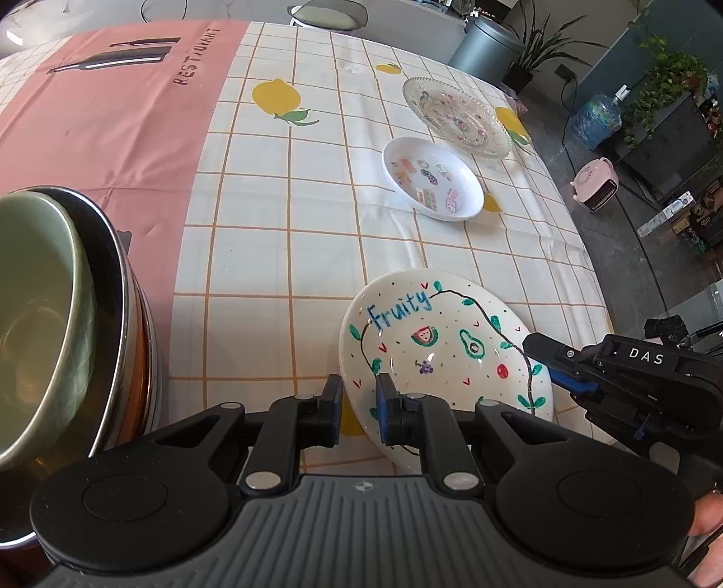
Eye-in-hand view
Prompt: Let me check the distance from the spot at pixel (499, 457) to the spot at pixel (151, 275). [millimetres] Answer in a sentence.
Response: The straight-line distance between the spot at pixel (499, 457) and the spot at pixel (151, 275) is 187 mm.

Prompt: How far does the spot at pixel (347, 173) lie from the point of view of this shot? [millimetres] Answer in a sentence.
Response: The photo places the spot at pixel (347, 173) at a depth of 245 mm.

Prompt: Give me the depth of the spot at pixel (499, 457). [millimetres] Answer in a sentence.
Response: Measured from the camera, the spot at pixel (499, 457) is 71 mm away.

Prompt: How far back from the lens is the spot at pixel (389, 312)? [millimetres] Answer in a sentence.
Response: The distance between the lens and the spot at pixel (389, 312) is 192 mm.

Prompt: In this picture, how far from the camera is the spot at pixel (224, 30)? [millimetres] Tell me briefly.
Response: The depth of the spot at pixel (224, 30) is 295 mm.

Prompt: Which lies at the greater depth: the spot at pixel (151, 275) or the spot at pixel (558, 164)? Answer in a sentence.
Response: Of the spot at pixel (151, 275) and the spot at pixel (558, 164), the one sitting further away is the spot at pixel (558, 164).

